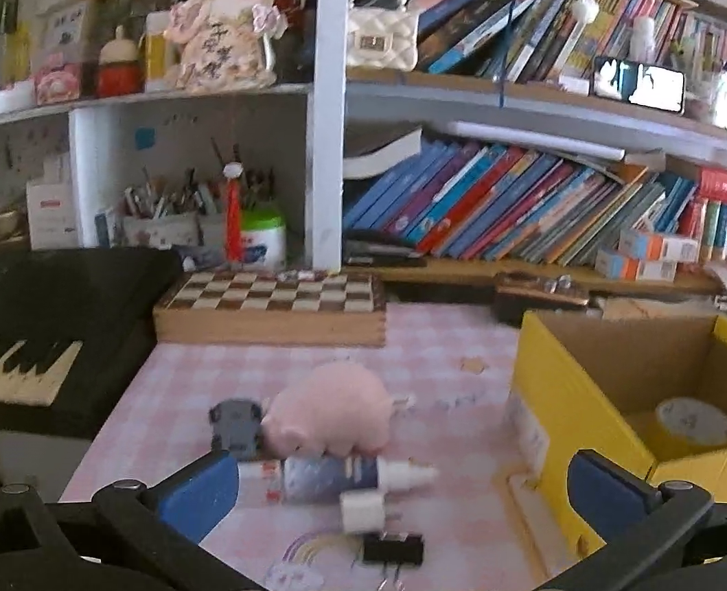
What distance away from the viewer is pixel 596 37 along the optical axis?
2.279 feet

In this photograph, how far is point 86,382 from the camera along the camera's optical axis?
0.48 metres

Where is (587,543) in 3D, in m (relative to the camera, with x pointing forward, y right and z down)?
(0.295, 0.151, 0.168)

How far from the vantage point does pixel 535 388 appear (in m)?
0.40

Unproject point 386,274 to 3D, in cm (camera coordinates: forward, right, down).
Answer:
(75.7, 3.4, -3.0)

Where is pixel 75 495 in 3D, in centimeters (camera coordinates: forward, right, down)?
(35.2, -24.1, 15.8)

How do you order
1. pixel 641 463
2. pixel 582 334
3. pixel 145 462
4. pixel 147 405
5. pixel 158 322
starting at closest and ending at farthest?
pixel 641 463 < pixel 145 462 < pixel 582 334 < pixel 147 405 < pixel 158 322

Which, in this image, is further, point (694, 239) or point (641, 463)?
point (694, 239)

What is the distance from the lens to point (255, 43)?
1.999 ft

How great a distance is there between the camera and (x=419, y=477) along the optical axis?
0.37 m

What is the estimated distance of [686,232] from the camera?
0.81m

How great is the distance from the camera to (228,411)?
0.40 m

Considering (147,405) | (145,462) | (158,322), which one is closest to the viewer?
(145,462)

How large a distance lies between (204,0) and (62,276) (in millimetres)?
435

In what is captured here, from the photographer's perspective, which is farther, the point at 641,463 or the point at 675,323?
the point at 675,323

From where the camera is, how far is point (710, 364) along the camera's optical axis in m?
0.45

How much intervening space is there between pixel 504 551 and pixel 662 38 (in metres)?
0.82

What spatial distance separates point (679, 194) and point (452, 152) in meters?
0.44

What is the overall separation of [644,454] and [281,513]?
258 mm

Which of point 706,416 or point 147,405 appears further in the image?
point 147,405

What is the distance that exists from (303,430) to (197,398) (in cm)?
16.5

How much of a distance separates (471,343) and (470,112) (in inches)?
16.97

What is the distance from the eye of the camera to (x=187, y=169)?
0.91 m
